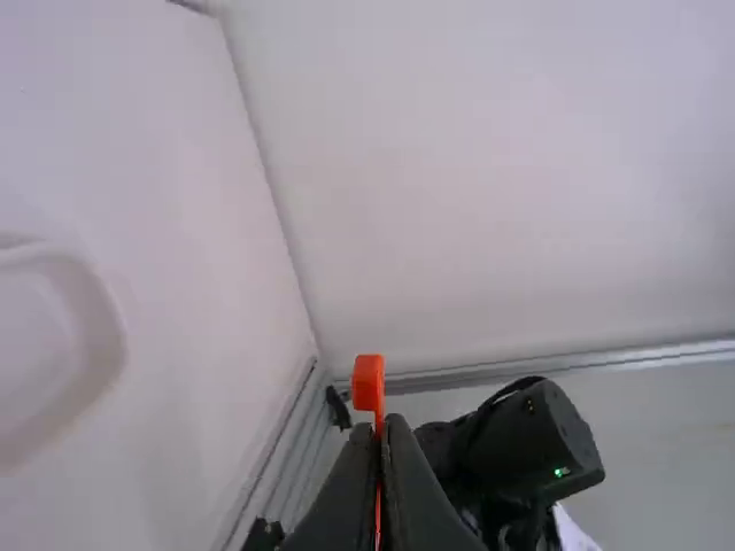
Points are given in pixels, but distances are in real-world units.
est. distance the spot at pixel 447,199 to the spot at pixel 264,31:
45.6 cm
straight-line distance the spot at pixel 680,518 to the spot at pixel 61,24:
113.2 cm
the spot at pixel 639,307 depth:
90.1 cm
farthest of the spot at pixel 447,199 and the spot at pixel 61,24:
the spot at pixel 447,199
